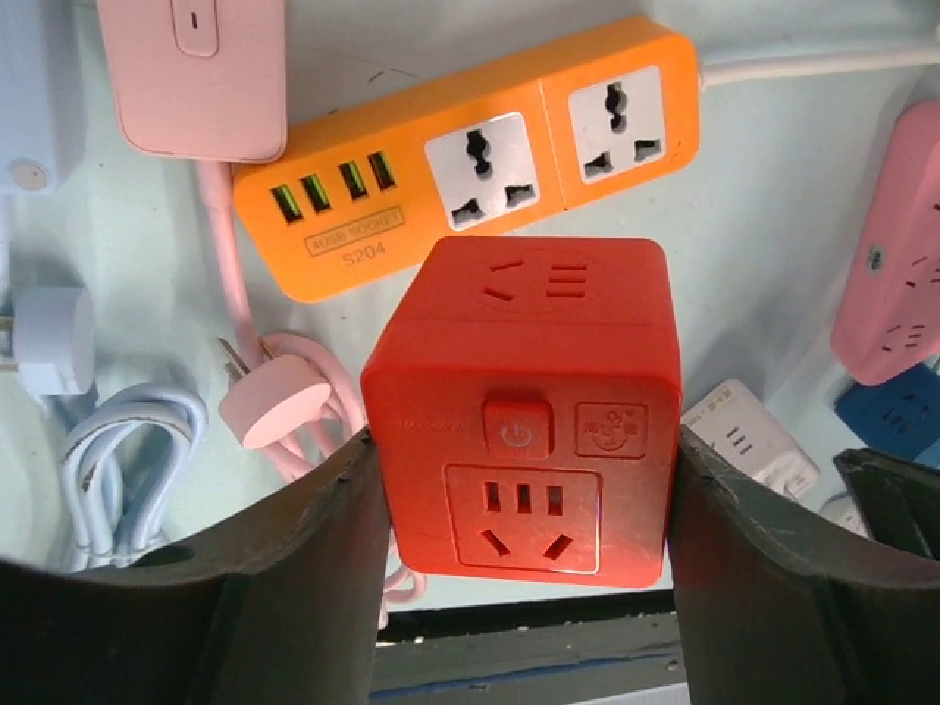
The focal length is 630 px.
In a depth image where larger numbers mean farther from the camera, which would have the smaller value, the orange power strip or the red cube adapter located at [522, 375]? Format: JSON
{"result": "the red cube adapter"}
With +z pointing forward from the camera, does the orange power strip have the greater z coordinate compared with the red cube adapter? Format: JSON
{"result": "yes"}
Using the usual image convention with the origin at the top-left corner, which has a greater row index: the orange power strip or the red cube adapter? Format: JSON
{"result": "the red cube adapter"}
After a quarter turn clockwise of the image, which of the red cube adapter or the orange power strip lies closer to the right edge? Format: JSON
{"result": "the orange power strip"}
